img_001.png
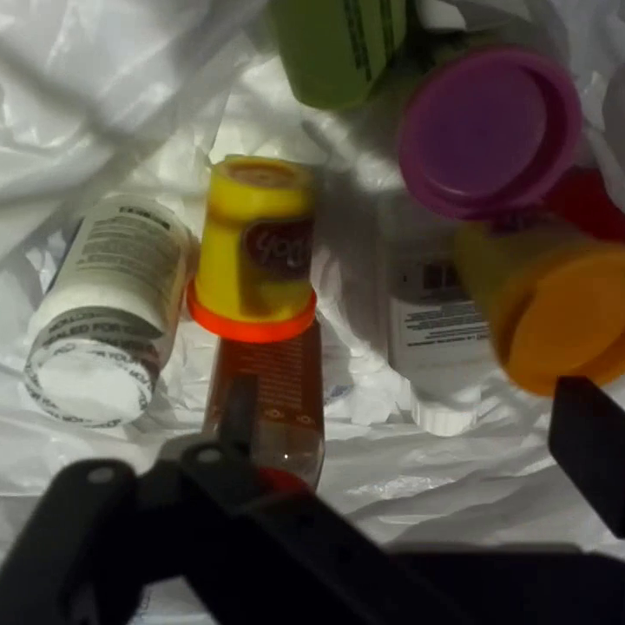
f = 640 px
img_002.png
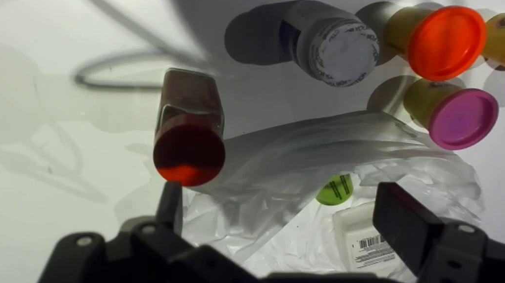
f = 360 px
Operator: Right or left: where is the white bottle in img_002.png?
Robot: Right
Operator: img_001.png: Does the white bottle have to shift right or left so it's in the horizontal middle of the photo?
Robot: Right
